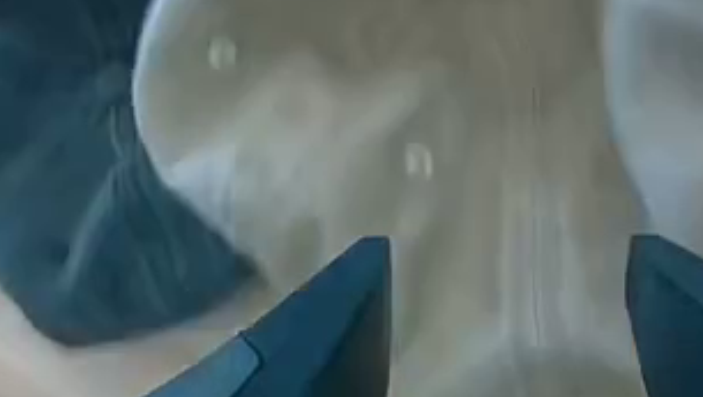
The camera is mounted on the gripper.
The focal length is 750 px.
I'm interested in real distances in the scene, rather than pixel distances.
As the crow flies, the spot at pixel (67,393) to the spot at pixel (114,8) is 16.4 cm.
As far as I can tell, the spot at pixel (701,95) is 16.2 cm from the camera.
From the lens, the spot at pixel (67,393) is about 34.0 cm away.
Along the optical axis, the spot at pixel (97,275) is offset behind the spot at pixel (694,287) by 18.4 cm.
The direct distance between the spot at pixel (58,148) and the spot at pixel (701,95) works out to 23.1 cm.
The estimated depth of the spot at pixel (114,8) from the camera is 29.0 cm.
In this image, the depth of the spot at pixel (157,238) is roughly 25.8 cm.
